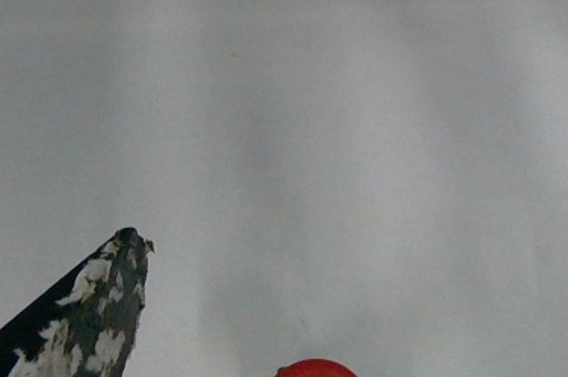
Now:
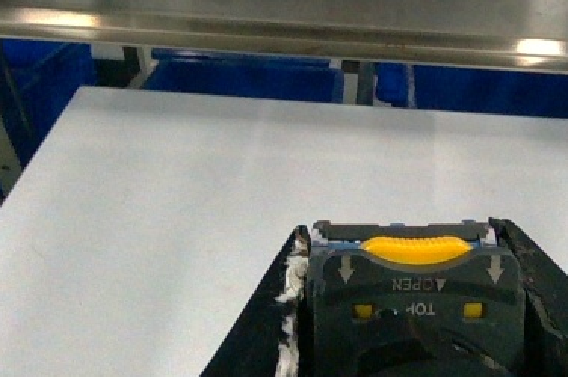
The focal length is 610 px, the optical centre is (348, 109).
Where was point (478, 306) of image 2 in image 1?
moved
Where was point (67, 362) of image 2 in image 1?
out of view
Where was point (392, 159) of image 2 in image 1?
[83, 22]
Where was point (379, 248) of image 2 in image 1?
moved
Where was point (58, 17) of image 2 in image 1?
out of view
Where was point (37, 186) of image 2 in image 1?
out of view
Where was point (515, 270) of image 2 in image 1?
on the gripper
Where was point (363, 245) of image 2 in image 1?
moved
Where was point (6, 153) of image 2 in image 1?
out of view
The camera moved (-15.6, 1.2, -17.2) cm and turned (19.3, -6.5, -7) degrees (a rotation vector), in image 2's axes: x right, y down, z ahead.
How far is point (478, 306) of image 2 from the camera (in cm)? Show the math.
In image 1: it moved, so can't triangulate
Depth ≈ 7.9 cm
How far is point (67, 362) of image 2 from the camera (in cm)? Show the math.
In image 1: out of view, so can't triangulate
Depth ≈ 39.4 cm
